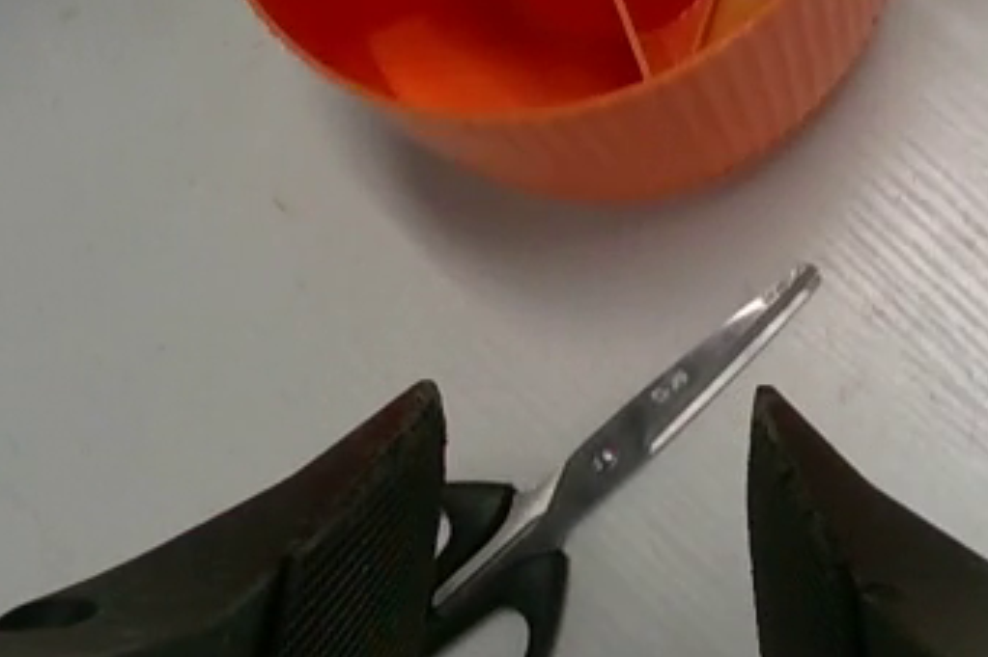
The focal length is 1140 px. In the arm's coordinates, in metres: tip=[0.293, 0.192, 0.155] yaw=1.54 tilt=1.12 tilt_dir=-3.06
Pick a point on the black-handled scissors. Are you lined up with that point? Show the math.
Black-handled scissors: pixel (502, 560)
Going straight down, the gripper lands at: (740, 472)
Offset right in the picture ≈ -0.060 m
Offset up in the picture ≈ -0.023 m
Picture right, in the arm's axes = (cos(yaw), sin(yaw)) = (cos(1.54), sin(1.54)) = (0.031, 1.000)
Picture up, in the arm's axes = (-sin(yaw), cos(yaw)) = (-1.000, 0.031)
Move = offset right × picture right + offset up × picture up = -0.060 × (0.031, 1.000) + (-0.023) × (-1.000, 0.031) = (0.021, -0.061) m
Target = tip + move = (0.293, 0.192) + (0.021, -0.061) = (0.314, 0.131) m
Distance to move = √(0.021² + (-0.061)²) = 0.065 m
Lined up (within 0.02 m)? 0.065 ≥ 0.02, so no
